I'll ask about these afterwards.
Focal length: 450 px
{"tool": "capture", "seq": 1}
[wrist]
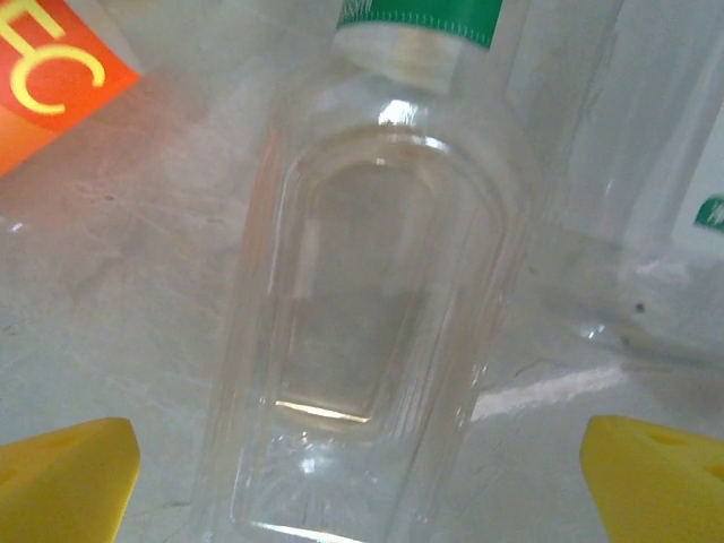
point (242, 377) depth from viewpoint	5.7 inches.
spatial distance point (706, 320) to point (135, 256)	7.3 inches.
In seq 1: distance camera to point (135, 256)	5.4 inches.
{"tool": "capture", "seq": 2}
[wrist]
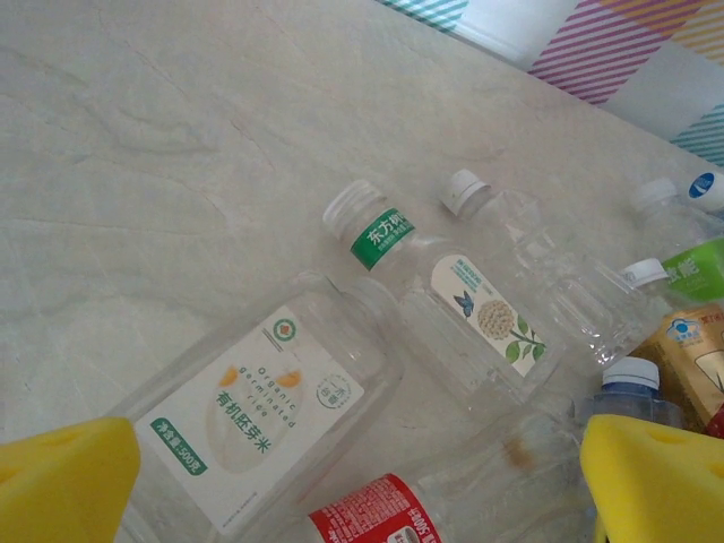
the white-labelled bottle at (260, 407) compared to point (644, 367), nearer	The white-labelled bottle at (260, 407).
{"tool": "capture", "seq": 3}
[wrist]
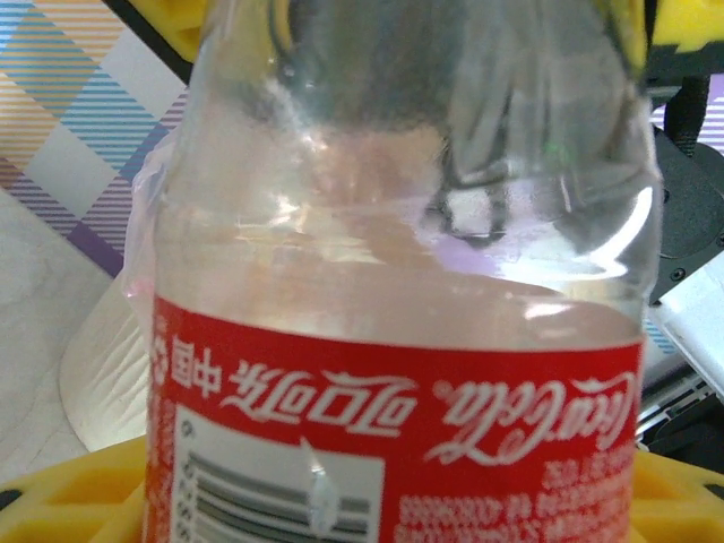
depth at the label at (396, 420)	1.8 inches.
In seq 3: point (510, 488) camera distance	1.7 inches.
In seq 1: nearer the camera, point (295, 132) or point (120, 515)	Point (120, 515).
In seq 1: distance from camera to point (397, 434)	5.9 inches.
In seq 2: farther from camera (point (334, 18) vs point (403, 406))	Point (334, 18).
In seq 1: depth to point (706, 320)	5.7 inches.
